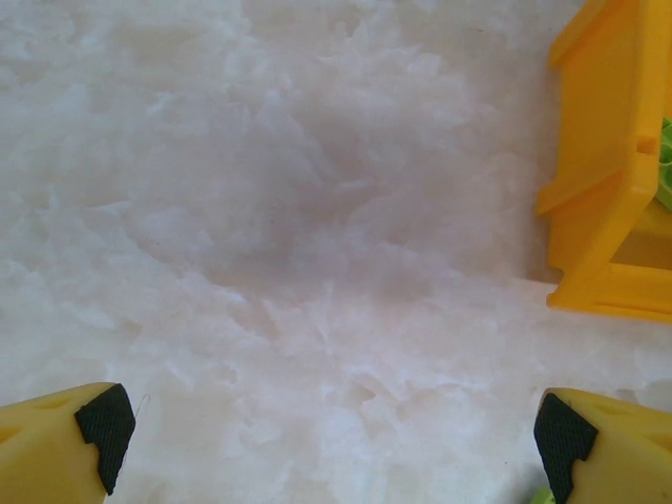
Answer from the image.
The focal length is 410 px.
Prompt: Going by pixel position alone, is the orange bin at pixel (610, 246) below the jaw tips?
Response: No.

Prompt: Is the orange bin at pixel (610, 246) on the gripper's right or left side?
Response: Looks like right.

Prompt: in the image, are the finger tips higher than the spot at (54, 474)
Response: Yes.

